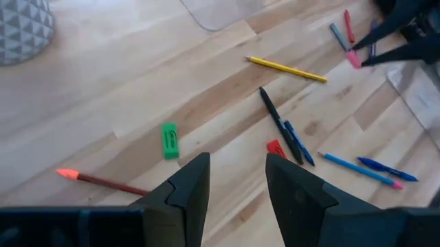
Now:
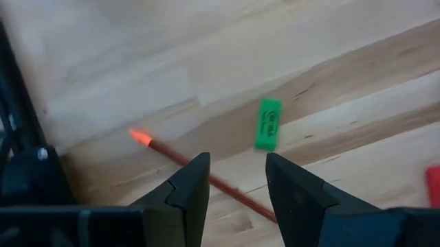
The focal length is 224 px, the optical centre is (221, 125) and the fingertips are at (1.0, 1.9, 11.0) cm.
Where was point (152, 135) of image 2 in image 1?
[78, 169]
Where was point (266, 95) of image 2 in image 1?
[163, 122]
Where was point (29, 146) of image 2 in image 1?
out of view
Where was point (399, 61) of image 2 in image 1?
[234, 90]
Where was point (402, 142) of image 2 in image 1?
[249, 134]
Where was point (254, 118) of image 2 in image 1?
[159, 138]
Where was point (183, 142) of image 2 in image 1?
[106, 170]
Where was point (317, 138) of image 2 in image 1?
[203, 142]
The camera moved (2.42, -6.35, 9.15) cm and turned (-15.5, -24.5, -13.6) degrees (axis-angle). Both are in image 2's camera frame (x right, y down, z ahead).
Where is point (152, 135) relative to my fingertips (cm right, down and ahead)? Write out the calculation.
Match in image 1: (78, 169)
Lens distortion: small
Without the rotation = (78, 169) rotated by (15.5, 24.5, 13.6) degrees = (190, 86)
Parallax in y = 86 - 135 = -49 px
Pixels from centre = 86 - 125 = -39 px
Depth = (focal length · move down - pixels from centre · move ahead) / parallax = (224 · (-6.35) - (-39) · 9.15) / (-49) = (-1422.4 - (-356.85)) / (-49) = -1065.55 / (-49) = 21.7 cm
Right of the camera = (x - centre x) · depth / focal length = (152 - 221) · 21.7 / 224 = -6.7 cm
Down from the camera = (y - centre y) · depth / focal length = (135 - 125) · 21.7 / 224 = 1.0 cm
From the fingertips = (right, down, depth) - fingertips = (-6.7, 1.0, 21.7) - (1.0, 1.9, 11.0) = (-7.7, -0.9, 10.7) cm
Between the fingers? no
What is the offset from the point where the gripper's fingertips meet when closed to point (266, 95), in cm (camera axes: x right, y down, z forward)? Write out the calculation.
Match in image 1: (163, 122)
Lens distortion: small
Without the rotation = (163, 122) rotated by (15.5, 24.5, 13.6) degrees = (270, 57)
Parallax in y = 57 - 95 = -38 px
Pixels from centre = 57 - 125 = -68 px
Depth = (focal length · move down - pixels from centre · move ahead) / parallax = (224 · (-6.35) - (-68) · 9.15) / (-38) = (-1422.4 - (-622.2)) / (-38) = -800.2 / (-38) = 21.1 cm
Right of the camera = (x - centre x) · depth / focal length = (266 - 221) · 21.1 / 224 = 4.2 cm
Down from the camera = (y - centre y) · depth / focal length = (95 - 125) · 21.1 / 224 = -2.8 cm
From the fingertips = (right, down, depth) - fingertips = (4.2, -2.8, 21.1) - (1.0, 1.9, 11.0) = (3.2, -4.7, 10.1) cm
Between the fingers? no
